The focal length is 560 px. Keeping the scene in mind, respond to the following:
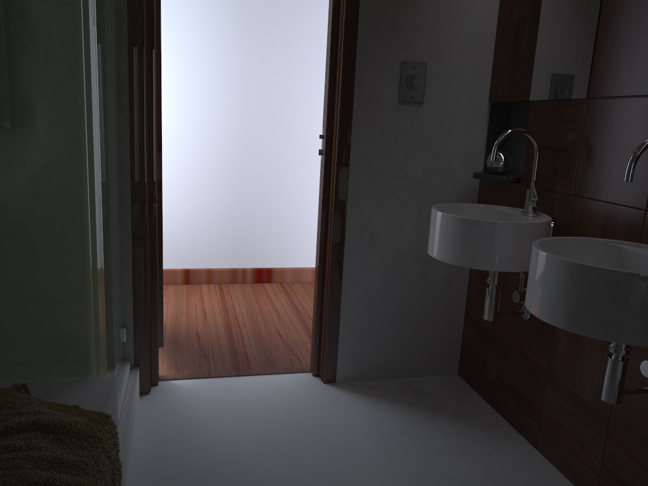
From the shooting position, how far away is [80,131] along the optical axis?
4.54ft

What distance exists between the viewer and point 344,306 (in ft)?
8.11

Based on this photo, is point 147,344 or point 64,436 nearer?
point 64,436

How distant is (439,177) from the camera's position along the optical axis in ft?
8.02

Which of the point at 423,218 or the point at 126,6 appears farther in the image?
the point at 423,218

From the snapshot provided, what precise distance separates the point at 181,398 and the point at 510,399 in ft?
4.40

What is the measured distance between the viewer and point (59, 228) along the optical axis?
142cm

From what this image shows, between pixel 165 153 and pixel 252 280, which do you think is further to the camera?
pixel 252 280

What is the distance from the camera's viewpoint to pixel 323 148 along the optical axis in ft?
7.85

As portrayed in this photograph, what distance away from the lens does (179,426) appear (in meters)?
2.12

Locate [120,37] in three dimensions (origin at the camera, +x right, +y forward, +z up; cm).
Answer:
(-74, 203, 74)

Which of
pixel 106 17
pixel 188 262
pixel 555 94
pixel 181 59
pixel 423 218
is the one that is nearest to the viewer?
pixel 106 17

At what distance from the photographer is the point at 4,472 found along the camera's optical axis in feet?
3.29

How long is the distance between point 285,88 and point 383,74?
159cm

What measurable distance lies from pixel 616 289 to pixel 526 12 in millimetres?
1350

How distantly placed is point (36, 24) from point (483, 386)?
6.97ft

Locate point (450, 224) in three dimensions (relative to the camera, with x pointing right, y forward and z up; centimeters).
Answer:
(43, 190, 6)

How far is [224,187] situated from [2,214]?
244cm

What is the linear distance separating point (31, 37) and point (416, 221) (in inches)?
64.3

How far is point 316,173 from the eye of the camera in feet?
12.9

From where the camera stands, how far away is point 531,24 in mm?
2122

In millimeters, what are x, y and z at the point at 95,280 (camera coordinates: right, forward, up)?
(-598, 1470, -97)

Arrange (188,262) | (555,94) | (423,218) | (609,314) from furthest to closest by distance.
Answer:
(188,262) > (423,218) > (555,94) > (609,314)
